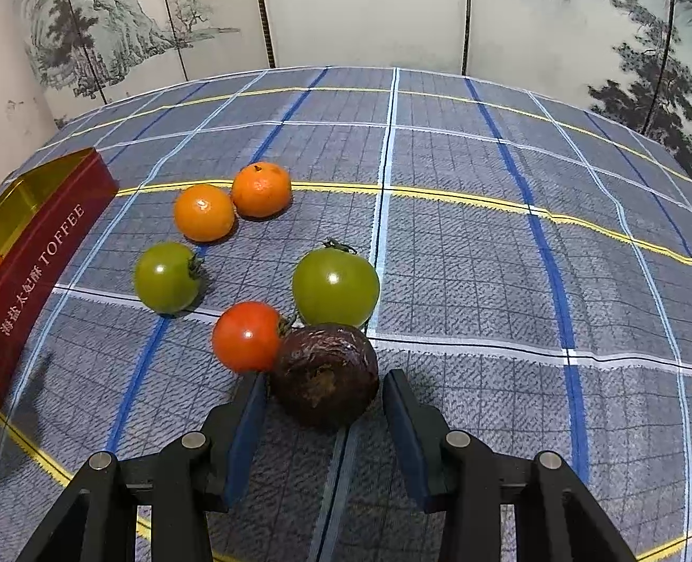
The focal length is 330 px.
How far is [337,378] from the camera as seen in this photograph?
0.336ft

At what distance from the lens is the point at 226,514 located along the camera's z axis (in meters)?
0.094

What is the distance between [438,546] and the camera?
0.086 meters

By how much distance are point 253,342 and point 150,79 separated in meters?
1.372

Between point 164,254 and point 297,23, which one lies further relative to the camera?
point 297,23

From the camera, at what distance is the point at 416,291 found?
158mm

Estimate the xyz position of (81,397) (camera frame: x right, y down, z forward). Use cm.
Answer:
(-13.9, 6.1, 12.0)

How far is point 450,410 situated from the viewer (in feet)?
0.394

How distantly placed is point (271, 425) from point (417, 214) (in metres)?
0.144

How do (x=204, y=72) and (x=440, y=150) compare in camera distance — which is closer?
(x=440, y=150)

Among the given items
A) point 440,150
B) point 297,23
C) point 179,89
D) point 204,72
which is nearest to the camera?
point 440,150

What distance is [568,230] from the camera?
0.184m

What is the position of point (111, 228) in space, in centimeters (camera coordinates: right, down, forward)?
(-18.4, -4.4, 20.5)

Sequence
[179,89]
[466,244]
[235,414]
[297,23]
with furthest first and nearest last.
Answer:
[297,23] > [179,89] > [466,244] > [235,414]

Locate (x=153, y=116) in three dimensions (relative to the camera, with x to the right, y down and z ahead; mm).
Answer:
(-273, -243, 365)

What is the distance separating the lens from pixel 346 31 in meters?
0.623

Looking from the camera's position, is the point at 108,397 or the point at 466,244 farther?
the point at 466,244

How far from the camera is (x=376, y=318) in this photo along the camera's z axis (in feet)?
0.487

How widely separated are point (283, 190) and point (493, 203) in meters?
0.137

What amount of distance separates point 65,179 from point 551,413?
343 mm

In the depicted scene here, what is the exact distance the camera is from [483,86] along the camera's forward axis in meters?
0.375

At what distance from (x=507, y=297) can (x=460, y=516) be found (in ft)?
0.414

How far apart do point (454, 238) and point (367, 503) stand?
14.4 centimetres
